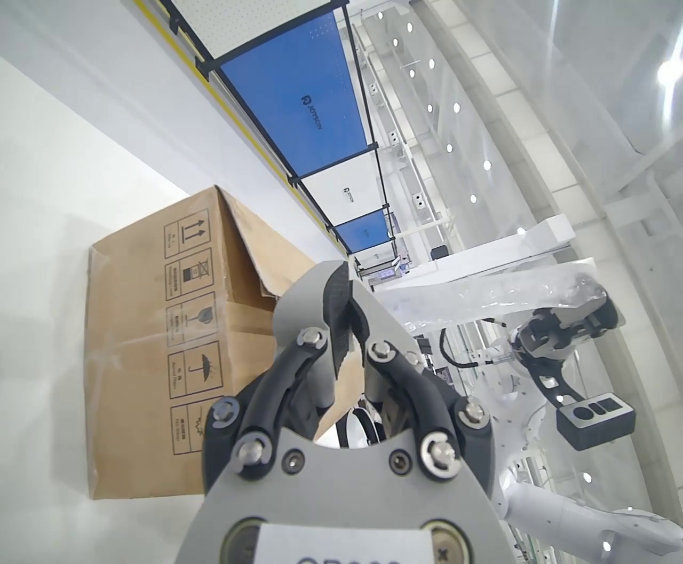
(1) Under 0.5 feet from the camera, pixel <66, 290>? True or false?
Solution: False
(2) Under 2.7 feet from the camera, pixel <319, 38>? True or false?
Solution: False
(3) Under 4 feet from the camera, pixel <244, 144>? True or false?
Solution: False
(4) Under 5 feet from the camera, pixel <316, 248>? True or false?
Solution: False
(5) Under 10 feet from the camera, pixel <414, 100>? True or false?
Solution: False
